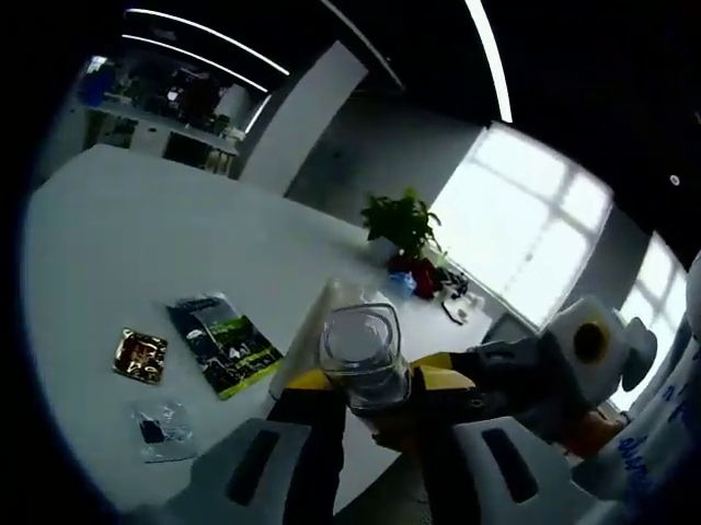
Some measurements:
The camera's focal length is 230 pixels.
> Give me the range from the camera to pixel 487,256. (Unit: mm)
2222
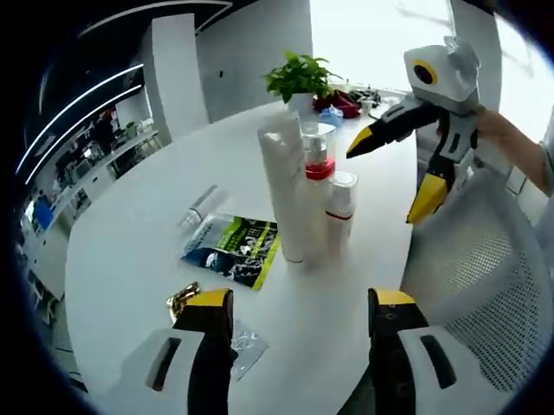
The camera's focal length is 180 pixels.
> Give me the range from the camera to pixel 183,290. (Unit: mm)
218
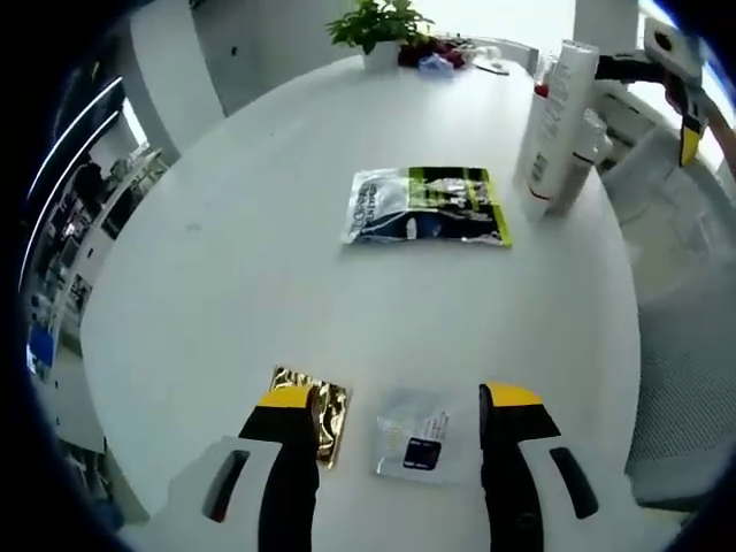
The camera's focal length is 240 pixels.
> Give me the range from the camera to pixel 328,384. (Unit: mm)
161
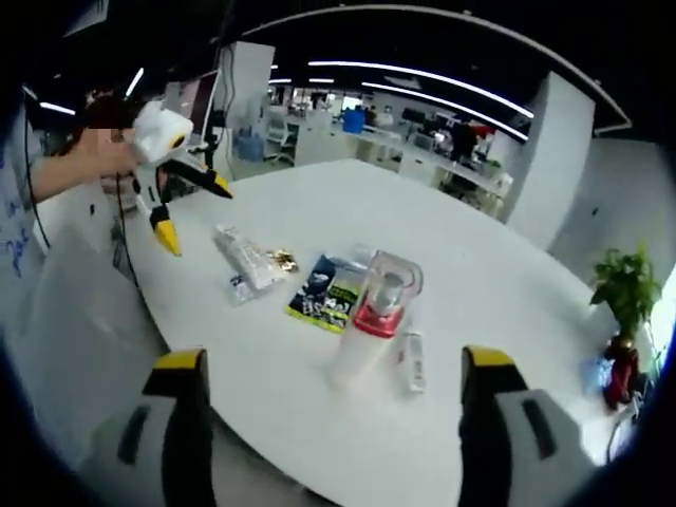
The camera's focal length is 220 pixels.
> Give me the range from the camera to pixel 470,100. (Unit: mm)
3513
